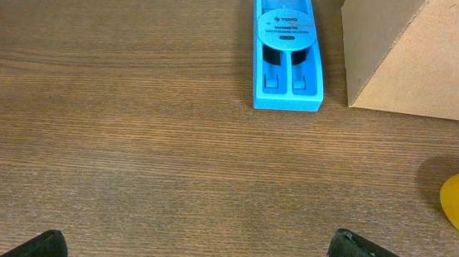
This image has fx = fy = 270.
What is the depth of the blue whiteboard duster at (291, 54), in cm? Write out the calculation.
True size ≈ 5.5 cm
Opposite edges: (253, 54), (320, 54)
Size in the image = 320 - 253 = 67 px
Distance from the camera = focal length · true size / size in the image = 270 · 5.5 / 67 = 22.2 cm
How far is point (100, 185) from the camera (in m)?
0.203
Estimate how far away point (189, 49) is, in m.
0.268
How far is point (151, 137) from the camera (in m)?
0.221
